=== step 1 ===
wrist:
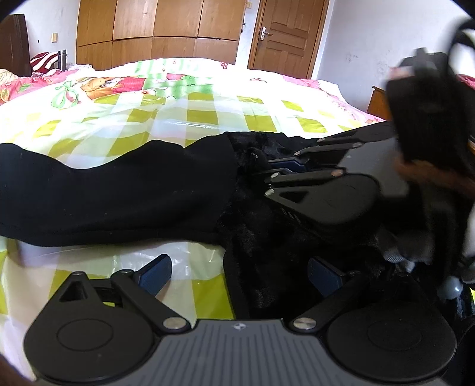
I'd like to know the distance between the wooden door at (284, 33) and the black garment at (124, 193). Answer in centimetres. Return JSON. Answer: {"value_cm": 289.0}
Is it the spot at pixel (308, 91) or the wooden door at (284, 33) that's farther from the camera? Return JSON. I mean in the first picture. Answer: {"value": "wooden door at (284, 33)"}
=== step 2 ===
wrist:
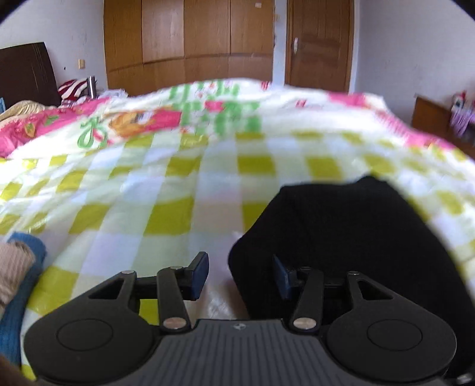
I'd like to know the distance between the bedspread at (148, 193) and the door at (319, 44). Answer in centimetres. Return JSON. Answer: {"value_cm": 278.5}
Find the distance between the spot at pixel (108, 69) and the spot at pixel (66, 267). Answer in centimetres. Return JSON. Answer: {"value_cm": 226.6}
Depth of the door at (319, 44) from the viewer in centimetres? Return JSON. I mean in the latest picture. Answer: {"value_cm": 199.0}
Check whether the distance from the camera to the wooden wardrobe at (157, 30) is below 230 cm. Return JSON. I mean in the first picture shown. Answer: {"value": true}
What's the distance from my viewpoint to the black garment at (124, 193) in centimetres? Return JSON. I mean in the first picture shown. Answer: {"value_cm": 18.4}
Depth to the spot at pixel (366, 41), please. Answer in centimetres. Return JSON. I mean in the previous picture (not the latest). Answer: {"value_cm": 153.8}
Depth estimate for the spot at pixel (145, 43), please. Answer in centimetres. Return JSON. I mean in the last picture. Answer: {"value_cm": 147.9}
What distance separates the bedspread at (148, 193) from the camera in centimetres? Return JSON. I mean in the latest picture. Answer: {"value_cm": 26.4}
